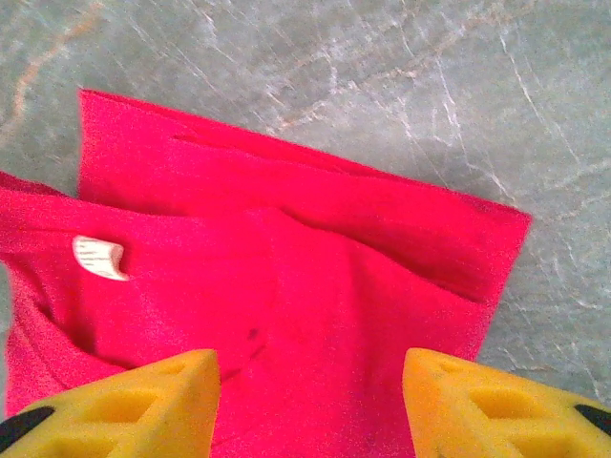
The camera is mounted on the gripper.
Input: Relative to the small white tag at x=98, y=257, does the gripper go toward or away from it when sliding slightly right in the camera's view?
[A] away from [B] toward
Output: [A]
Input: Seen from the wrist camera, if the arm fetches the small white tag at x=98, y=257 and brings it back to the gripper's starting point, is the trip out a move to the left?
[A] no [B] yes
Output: [B]
